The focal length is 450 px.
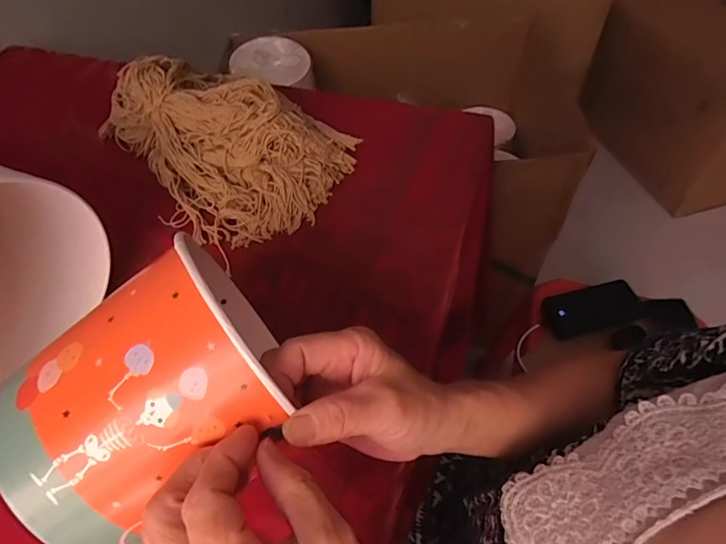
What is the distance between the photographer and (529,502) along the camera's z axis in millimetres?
254

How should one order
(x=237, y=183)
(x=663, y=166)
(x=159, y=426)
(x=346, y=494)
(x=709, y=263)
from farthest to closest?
(x=709, y=263), (x=663, y=166), (x=237, y=183), (x=346, y=494), (x=159, y=426)

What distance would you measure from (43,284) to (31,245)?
0.043m

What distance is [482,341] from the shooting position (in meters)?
1.126

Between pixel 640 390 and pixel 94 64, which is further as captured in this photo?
pixel 94 64

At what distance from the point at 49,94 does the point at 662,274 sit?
1.775 metres

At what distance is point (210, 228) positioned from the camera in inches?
18.50

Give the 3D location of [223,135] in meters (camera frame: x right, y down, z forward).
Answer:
(-0.158, -0.154, 0.502)

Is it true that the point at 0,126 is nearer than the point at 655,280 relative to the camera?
Yes

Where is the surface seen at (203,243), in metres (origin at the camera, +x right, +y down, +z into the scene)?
(-0.164, -0.029, 0.457)

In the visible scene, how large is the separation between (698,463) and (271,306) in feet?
1.063

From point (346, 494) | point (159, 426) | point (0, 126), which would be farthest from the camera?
point (0, 126)

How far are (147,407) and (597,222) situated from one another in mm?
1545

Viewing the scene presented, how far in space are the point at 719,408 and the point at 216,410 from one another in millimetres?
242

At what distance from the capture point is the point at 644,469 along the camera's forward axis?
0.215 m

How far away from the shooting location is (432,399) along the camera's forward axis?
0.878 ft

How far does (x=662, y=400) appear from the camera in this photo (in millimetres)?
235

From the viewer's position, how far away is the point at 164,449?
0.223 m

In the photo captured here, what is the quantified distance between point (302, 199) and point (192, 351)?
0.916ft

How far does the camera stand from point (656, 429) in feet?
0.745

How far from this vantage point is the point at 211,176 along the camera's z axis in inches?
19.68

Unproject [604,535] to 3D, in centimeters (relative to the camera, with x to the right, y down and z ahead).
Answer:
(11.1, 12.1, 20.4)

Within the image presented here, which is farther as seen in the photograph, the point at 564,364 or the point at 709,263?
the point at 709,263
